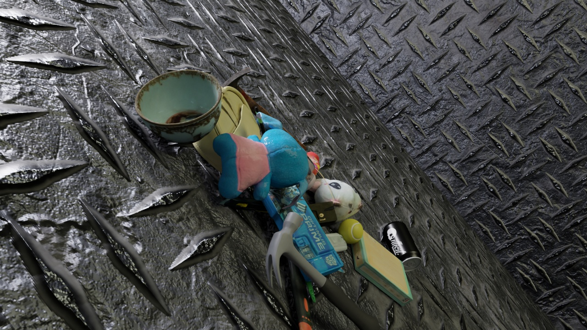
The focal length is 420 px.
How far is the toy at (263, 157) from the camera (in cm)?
82.6
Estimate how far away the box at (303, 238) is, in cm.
88.6
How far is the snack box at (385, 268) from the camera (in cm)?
113.4
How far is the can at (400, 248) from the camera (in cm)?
131.5
